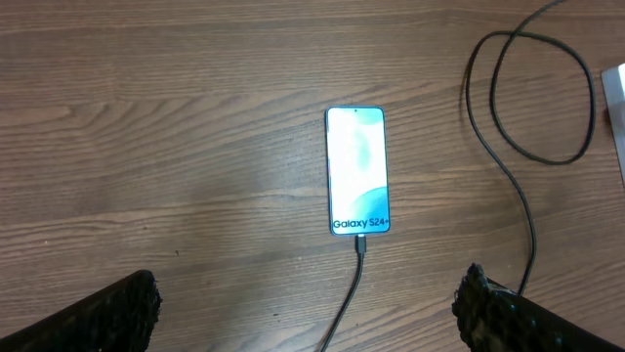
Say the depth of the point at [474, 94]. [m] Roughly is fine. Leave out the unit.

0.44

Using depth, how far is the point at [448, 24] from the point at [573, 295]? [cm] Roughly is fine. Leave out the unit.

42

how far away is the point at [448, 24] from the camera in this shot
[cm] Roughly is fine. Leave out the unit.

44

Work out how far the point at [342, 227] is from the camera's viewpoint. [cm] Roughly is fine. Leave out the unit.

39

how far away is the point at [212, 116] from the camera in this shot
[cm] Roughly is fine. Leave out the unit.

38

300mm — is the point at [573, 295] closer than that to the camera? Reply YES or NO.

NO

